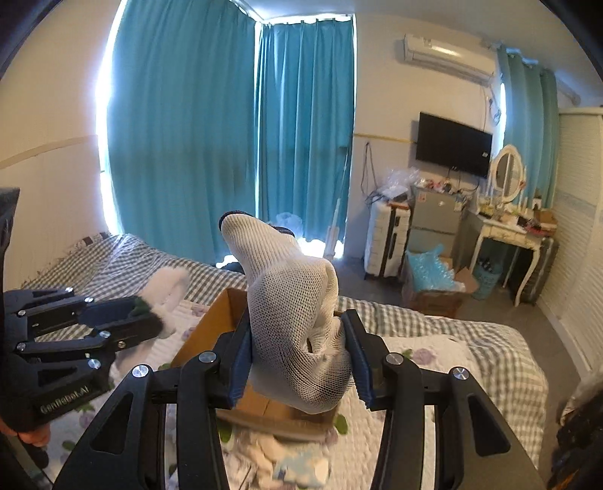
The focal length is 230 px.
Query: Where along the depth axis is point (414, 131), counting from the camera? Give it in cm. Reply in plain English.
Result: Along the camera's viewing axis, point (414, 131) is 160.3cm out.
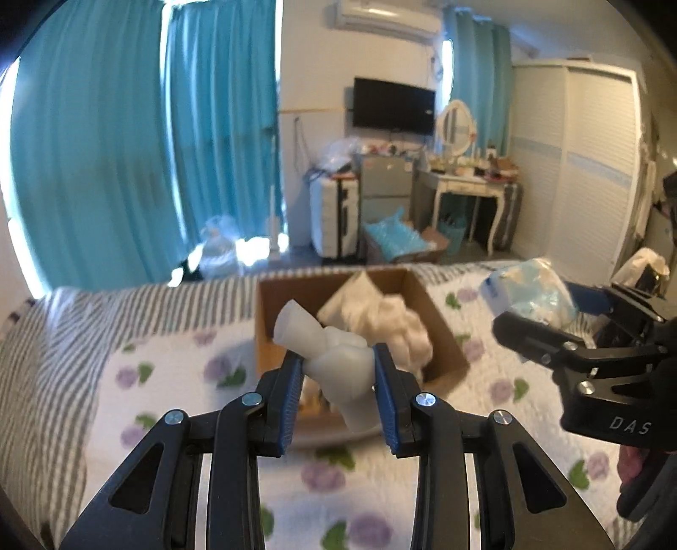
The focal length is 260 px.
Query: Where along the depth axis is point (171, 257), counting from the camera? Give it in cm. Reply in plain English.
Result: Along the camera's viewing axis, point (171, 257) is 169.8cm out.
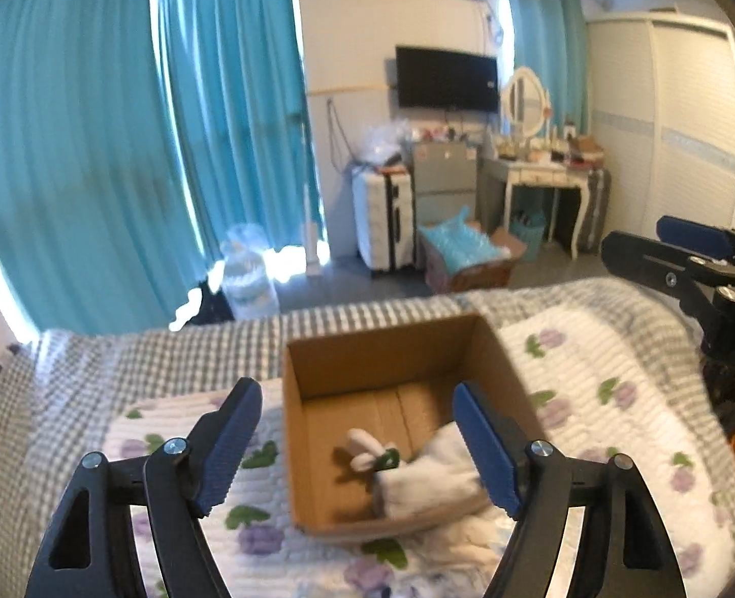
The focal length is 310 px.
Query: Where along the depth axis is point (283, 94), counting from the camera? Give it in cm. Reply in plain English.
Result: Along the camera's viewing axis, point (283, 94) is 164.5cm out.
